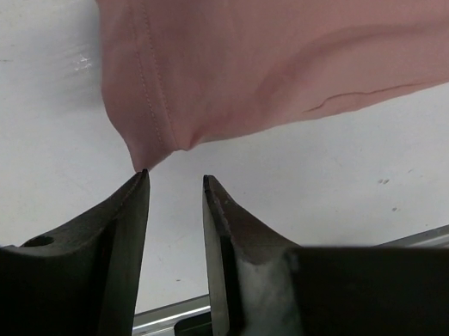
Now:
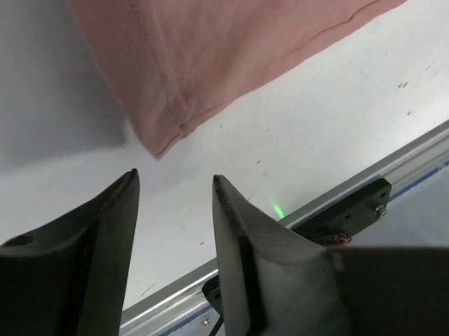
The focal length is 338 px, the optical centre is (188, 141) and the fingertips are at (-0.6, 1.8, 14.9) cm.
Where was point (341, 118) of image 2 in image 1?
[318, 197]
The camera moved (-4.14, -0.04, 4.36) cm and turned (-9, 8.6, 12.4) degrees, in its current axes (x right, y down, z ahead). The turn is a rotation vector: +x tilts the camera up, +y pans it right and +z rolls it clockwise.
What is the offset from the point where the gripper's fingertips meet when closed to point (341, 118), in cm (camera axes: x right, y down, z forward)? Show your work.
Match in image 1: (318, 197)
Lens distortion: small
Without the rotation = (318, 197) rotated by (9, -8.6, -12.4) degrees = (265, 120)
Parallax in x = 265 - 341 = -76 px
Pixels from centre = 265 - 188 = 77 px
Depth = (focal length * move right - pixels from centre * move ahead) / parallax = (338 * (-4.14) - 77 * 4.36) / (-76) = (-1399.32 - 335.72) / (-76) = -1735.04 / (-76) = 22.8 cm
Right of the camera = (x - centre x) * depth / focal length = (341 - 188) * 22.8 / 338 = 10.3 cm
Down from the camera = (y - centre y) * depth / focal length = (118 - 141) * 22.8 / 338 = -1.6 cm
From the fingertips = (right, down, depth) - fingertips = (10.3, -1.6, 22.8) - (-0.6, 1.8, 14.9) = (10.9, -3.4, 7.9) cm
Between the fingers? no
